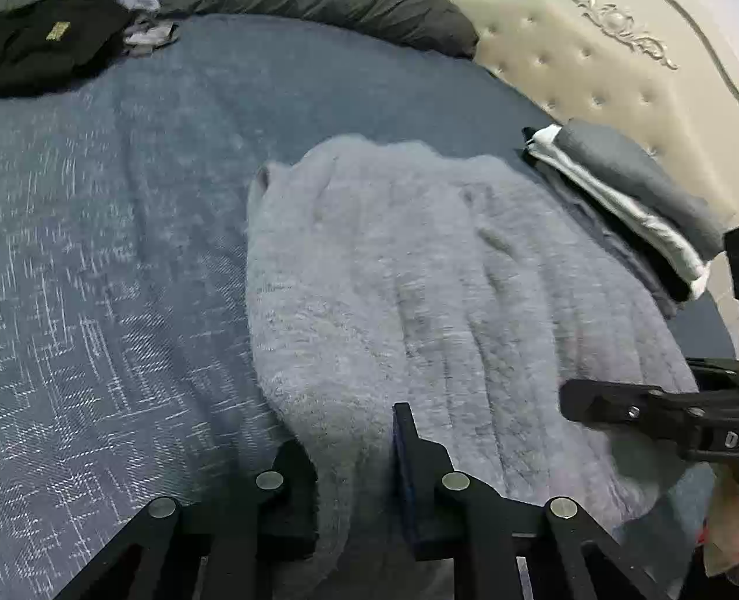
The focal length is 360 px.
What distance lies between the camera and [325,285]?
126 millimetres

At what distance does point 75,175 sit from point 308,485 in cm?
25.4

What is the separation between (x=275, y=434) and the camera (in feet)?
0.494

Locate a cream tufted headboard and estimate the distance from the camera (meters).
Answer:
(593, 72), 0.640 meters

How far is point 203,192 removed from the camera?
0.216 metres

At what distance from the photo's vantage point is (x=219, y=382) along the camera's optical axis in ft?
0.501

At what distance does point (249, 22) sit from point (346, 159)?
624 mm

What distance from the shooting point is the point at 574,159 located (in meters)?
0.459

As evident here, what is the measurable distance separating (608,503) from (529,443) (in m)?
0.071

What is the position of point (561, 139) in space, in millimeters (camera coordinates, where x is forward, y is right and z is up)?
(463, 300, 254)

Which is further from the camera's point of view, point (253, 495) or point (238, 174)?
point (238, 174)

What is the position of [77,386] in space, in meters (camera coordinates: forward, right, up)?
(0.119, -0.131, -0.037)

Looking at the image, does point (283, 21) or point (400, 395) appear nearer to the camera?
point (400, 395)

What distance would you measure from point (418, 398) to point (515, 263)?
0.309 feet

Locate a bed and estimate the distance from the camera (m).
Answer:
[68,270], 0.143 m

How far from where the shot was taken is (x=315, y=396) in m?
0.094

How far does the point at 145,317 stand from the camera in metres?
0.153

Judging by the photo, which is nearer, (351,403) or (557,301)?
(351,403)

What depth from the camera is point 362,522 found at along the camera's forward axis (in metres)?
0.085
